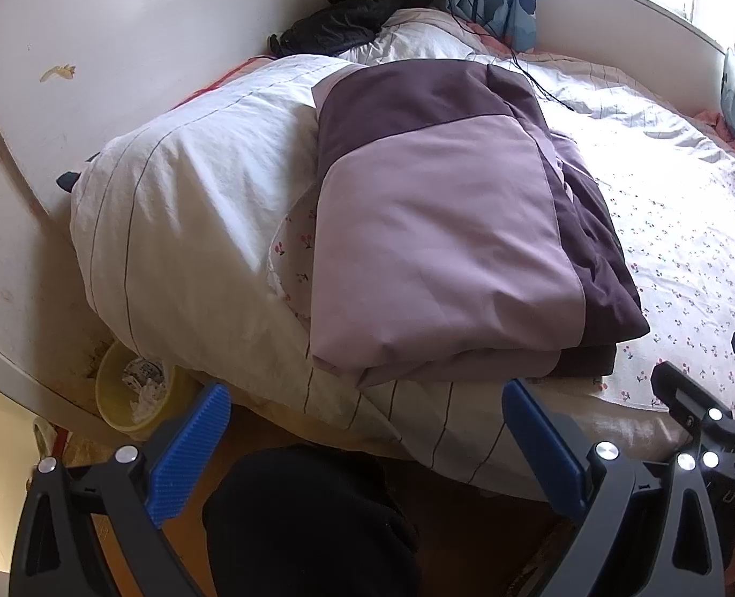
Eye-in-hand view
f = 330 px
[request] Compute the norm of the vector from the white striped quilt at pixel x=177, y=212 to the surface at x=394, y=147. A rough figure will do. Say it as you would aloud.
[reply] two hundred twenty-two millimetres
[request] Compute the norm of the vector from the surface at x=509, y=186 to the purple jacket at pixel x=450, y=233. A rough figure will do. Say it as you would aloud.
[reply] sixty-four millimetres
[request] Compute the norm of the vector from the surface at x=214, y=84 to the surface at x=119, y=332. A rough figure will do. Say it as you would aloud.
[reply] five hundred thirty-three millimetres
